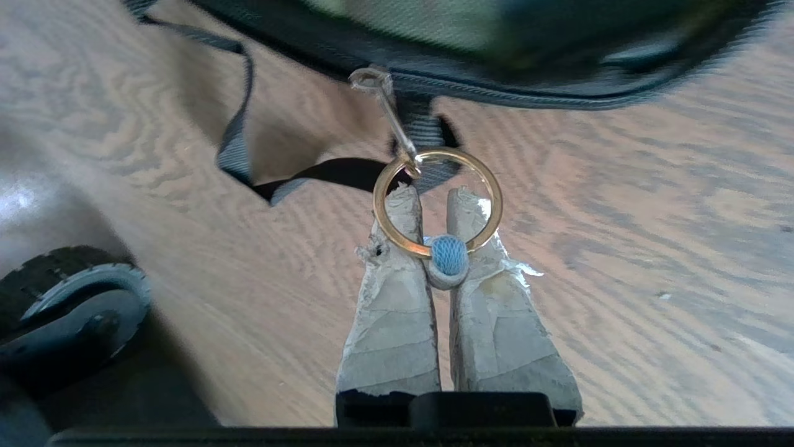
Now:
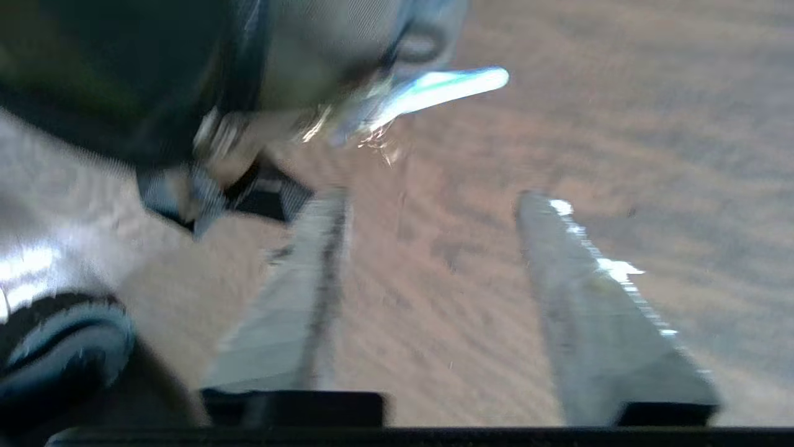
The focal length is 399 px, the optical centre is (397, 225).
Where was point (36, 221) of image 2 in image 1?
[49, 166]
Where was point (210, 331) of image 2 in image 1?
[249, 308]
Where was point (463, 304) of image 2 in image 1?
[570, 304]
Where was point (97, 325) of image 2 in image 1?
[116, 287]
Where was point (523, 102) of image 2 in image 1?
[696, 109]
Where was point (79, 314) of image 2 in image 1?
[101, 274]
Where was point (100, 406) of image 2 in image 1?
[117, 376]
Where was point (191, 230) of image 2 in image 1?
[264, 194]
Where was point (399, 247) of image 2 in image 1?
[512, 239]
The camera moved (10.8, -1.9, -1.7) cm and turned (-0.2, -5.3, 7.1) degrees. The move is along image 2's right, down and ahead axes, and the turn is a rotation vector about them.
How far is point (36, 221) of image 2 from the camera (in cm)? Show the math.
In image 1: (49, 166)
Lens distortion: small
With the camera's turn undone = (49, 166) rotated by (0.2, 5.3, -7.1) degrees = (105, 207)
Shift in x = 105 − 36 = 69 px
Pixels from centre = 105 − 397 = -292 px
Depth = (focal length × move right − pixels from centre × move ahead) / shift = (399 × 10.8 − (-292) × (-1.7)) / 69 = (4309.2 − 496.4) / 69 = 3812.8 / 69 = 55.3 cm
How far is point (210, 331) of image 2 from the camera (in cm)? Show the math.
In image 1: (249, 308)
Lens distortion: small
With the camera's turn undone = (249, 308) rotated by (0.2, 5.3, -7.1) degrees = (301, 319)
Shift in x = 301 − 210 = 91 px
Pixels from centre = 301 − 397 = -96 px
Depth = (focal length × move right − pixels from centre × move ahead) / shift = (399 × 10.8 − (-96) × (-1.7)) / 91 = (4309.2 − 163.2) / 91 = 4146 / 91 = 45.6 cm
